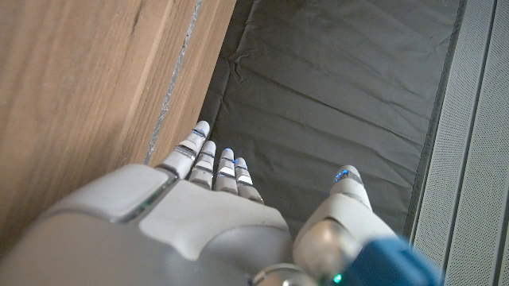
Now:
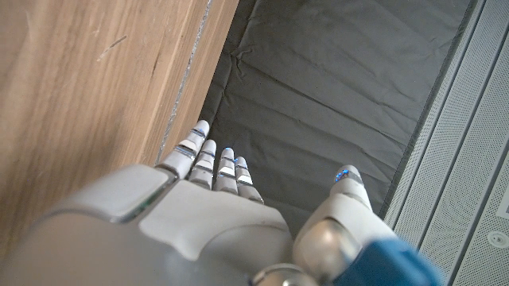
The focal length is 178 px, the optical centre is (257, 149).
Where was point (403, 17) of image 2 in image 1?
[400, 17]
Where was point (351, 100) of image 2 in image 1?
[358, 100]
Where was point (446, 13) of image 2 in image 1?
[440, 12]
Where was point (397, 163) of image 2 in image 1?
[416, 165]
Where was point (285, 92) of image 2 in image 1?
[288, 95]
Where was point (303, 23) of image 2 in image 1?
[301, 26]
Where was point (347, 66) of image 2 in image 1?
[351, 66]
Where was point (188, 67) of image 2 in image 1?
[183, 53]
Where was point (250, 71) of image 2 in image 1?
[249, 75]
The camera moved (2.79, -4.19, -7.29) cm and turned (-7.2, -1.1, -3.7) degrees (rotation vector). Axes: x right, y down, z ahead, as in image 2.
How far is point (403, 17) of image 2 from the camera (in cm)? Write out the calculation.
Match in image 1: (400, 17)
Lens distortion: small, but non-square pixels can throw off triangulation
Depth: about 66.3 cm
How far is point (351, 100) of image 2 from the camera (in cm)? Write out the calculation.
Match in image 1: (358, 100)
Lens distortion: small
Without the rotation = (358, 100) rotated by (7.2, 1.1, 3.7) degrees = (371, 81)
Parallax in x = 371 - 351 = 20 px
Pixels from centre = 371 - 257 = 114 px
Depth = (focal length * move right - pixels from centre * move ahead) / parallax = (178 * 2.79 - 114 * (-7.29)) / 20 = (496.62 - (-831.06)) / 20 = 1327.68 / 20 = 66.4 cm
